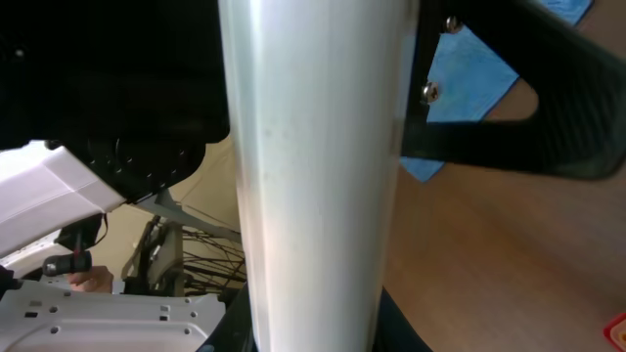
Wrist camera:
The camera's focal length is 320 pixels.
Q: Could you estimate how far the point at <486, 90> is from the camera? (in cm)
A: 42.6 centimetres.
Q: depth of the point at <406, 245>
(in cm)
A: 42.4 centimetres.
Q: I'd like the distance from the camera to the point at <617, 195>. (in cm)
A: 28.8 centimetres.
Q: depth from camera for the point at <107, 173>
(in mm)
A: 184 millimetres.
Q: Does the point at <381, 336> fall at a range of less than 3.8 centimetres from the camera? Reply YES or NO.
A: NO.
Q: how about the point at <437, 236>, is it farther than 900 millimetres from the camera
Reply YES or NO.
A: NO.
